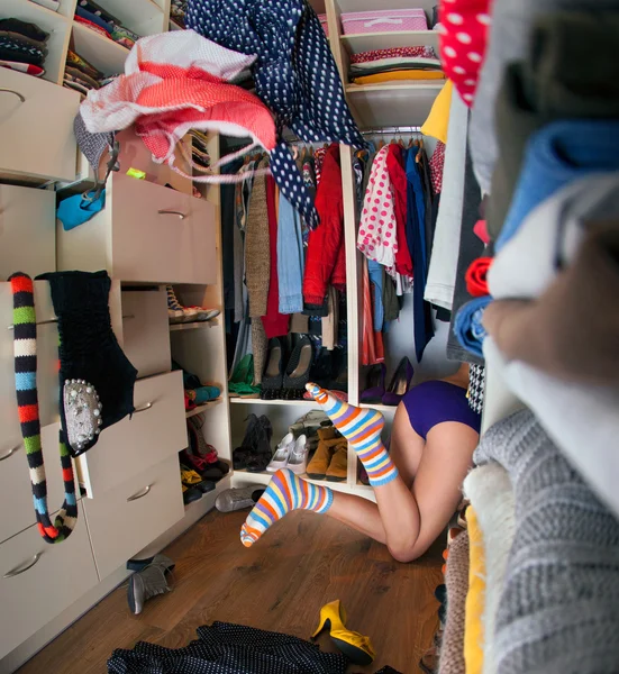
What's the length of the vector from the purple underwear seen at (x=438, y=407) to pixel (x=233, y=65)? 1.16 metres
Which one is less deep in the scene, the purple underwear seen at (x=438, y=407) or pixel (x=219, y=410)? the purple underwear seen at (x=438, y=407)
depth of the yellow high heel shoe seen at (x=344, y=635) 1.51 metres
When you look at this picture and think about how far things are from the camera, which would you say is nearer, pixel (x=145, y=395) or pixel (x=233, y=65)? pixel (x=233, y=65)
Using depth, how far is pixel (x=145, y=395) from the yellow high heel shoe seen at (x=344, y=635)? 0.96 metres
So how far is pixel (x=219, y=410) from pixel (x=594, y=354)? 2.06 metres
